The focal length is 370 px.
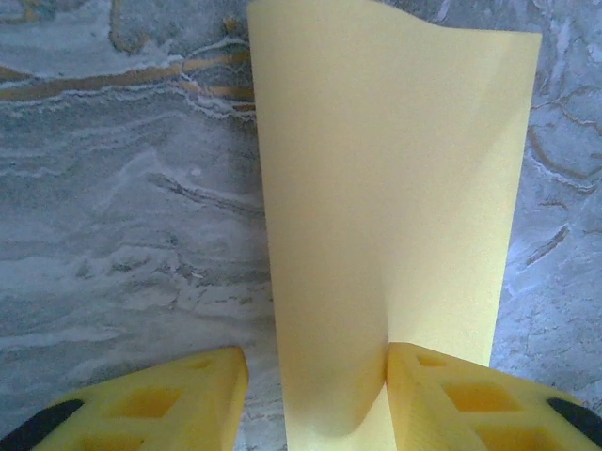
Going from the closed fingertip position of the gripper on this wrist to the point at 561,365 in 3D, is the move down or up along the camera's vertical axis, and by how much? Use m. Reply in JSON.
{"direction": "down", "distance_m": 0.032}

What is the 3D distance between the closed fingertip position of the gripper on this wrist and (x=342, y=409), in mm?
14

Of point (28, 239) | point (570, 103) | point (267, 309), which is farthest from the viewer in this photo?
point (570, 103)

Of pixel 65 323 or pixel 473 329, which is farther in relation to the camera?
pixel 473 329

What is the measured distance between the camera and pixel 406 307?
106 mm

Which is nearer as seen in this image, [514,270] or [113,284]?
[113,284]

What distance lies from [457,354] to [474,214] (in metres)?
0.051

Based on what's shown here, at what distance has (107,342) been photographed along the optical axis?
7.6 centimetres

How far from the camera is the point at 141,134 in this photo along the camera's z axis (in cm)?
6.8

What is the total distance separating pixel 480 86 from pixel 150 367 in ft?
0.352

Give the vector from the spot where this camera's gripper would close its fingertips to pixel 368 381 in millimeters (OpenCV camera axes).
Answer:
(15, 5, 2)

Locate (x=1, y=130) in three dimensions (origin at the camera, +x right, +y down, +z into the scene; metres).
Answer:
(-0.049, -0.015, 0.059)

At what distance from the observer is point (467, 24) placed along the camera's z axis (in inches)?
3.65

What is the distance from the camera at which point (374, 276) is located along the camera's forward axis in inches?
3.70

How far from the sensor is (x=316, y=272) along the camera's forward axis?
82mm

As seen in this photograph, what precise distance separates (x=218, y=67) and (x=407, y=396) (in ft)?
0.248

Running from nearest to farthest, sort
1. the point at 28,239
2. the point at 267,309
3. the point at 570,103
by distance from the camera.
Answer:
the point at 28,239 < the point at 267,309 < the point at 570,103

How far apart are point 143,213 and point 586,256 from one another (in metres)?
0.171

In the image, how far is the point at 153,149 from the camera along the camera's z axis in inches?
2.73

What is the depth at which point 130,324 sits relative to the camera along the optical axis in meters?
0.077

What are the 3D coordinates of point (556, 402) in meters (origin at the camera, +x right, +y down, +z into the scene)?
(0.043, 0.030, 0.062)

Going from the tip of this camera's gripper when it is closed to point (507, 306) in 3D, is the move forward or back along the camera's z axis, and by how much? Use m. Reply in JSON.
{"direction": "forward", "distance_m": 0.045}

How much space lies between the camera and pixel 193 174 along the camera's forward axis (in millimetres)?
74

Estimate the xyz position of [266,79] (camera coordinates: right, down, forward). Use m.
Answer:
(-0.007, -0.028, 0.071)

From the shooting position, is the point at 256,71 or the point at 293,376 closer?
the point at 256,71

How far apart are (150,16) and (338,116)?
0.038m

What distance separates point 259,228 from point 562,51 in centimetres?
10.7
